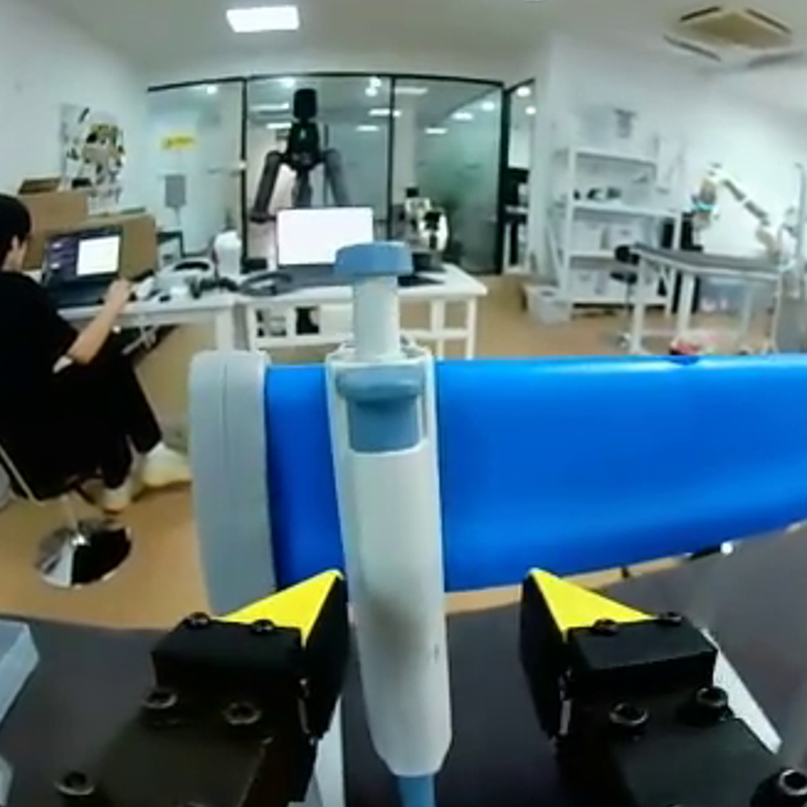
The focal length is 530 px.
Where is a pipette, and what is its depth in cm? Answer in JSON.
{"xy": [366, 507], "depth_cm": 11.2}
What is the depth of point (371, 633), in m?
0.12
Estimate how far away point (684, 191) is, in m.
4.41
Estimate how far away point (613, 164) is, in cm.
426.2
